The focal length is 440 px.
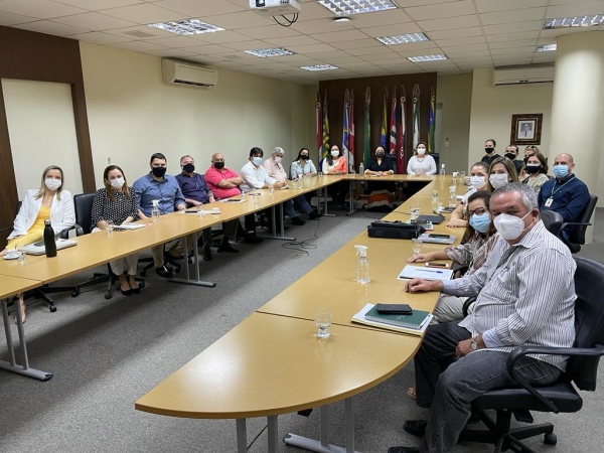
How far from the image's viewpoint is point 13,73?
481 cm

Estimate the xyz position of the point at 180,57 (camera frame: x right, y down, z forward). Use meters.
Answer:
(-1.92, -2.67, 7.04)

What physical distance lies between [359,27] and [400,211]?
231 cm

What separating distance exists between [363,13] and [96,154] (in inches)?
153

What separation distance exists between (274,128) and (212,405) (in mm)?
9383

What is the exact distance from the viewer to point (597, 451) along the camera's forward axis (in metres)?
2.02

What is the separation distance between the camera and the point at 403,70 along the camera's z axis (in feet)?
29.9

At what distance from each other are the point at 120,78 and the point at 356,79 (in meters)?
5.52

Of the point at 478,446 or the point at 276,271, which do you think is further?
the point at 276,271

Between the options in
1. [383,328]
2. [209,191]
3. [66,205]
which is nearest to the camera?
[383,328]

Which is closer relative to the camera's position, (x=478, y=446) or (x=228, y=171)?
(x=478, y=446)

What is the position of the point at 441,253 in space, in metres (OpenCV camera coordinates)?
(0.87, 0.17, 2.79)

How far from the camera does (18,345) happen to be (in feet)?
10.4

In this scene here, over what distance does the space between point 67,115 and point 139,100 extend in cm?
118

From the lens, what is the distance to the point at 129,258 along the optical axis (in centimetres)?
421

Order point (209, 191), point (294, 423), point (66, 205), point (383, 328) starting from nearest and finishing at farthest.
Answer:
1. point (383, 328)
2. point (294, 423)
3. point (66, 205)
4. point (209, 191)

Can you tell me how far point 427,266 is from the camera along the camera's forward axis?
265cm

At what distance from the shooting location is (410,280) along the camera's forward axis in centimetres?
231

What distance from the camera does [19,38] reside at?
4.84 metres

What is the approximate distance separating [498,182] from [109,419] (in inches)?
137

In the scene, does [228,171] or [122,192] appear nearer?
[122,192]

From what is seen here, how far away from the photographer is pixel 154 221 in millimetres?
4316

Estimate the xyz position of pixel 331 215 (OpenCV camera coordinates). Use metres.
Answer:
(0.53, -0.19, 7.91)
